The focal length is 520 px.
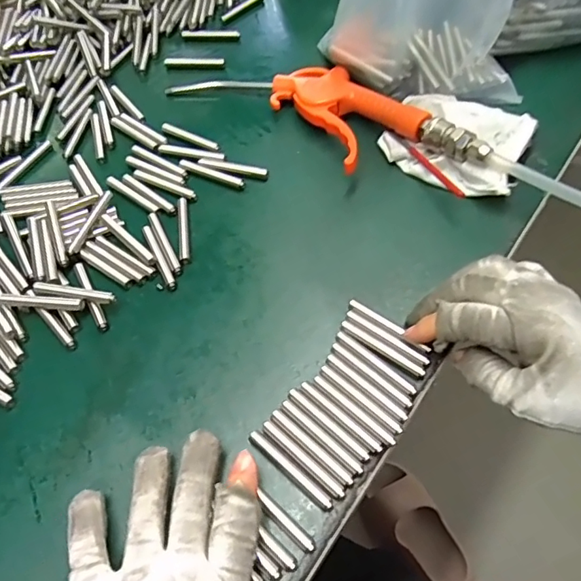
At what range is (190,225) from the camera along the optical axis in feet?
1.267

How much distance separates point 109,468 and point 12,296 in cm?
14.5

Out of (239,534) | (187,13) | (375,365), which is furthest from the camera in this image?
(187,13)

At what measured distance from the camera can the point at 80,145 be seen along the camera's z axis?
0.440 m

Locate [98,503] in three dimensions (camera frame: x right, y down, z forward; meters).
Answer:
(-0.102, 0.113, 0.274)

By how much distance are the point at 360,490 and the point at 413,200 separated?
0.212 metres

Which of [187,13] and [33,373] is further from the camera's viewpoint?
[187,13]

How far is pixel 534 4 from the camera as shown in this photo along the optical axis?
425mm

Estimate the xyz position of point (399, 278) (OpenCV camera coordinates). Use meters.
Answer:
(0.074, -0.008, 0.349)

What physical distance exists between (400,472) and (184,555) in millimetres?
754

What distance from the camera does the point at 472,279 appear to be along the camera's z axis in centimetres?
29.2

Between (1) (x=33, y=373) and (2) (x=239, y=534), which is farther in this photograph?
(1) (x=33, y=373)

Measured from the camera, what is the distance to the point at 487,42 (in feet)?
1.378

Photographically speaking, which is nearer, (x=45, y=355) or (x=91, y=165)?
(x=45, y=355)

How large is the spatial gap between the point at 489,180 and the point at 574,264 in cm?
100.5

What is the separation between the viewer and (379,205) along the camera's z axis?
0.388m

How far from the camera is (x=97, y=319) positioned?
344 mm

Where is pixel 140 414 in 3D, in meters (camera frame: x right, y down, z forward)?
(-0.091, 0.075, 0.311)

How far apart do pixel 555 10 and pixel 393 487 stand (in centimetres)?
75.1

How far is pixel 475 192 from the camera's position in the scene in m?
0.372

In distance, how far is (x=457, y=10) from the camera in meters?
0.428

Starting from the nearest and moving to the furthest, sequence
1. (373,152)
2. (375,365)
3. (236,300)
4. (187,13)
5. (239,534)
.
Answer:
(239,534)
(375,365)
(236,300)
(373,152)
(187,13)

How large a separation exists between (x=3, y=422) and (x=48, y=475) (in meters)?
0.048
